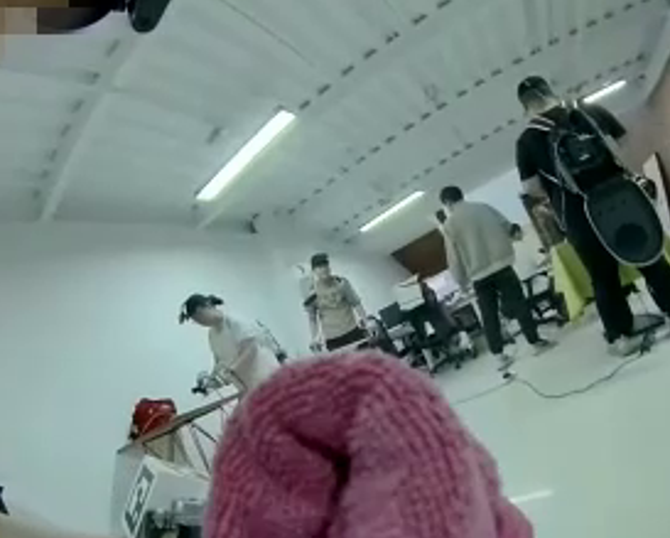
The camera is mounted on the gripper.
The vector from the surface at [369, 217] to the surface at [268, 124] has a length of 3.61 m.
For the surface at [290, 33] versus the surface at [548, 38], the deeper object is the surface at [548, 38].
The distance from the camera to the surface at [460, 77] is 3.92 m.
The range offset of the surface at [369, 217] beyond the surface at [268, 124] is 3.43 m.
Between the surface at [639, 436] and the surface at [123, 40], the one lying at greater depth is the surface at [123, 40].
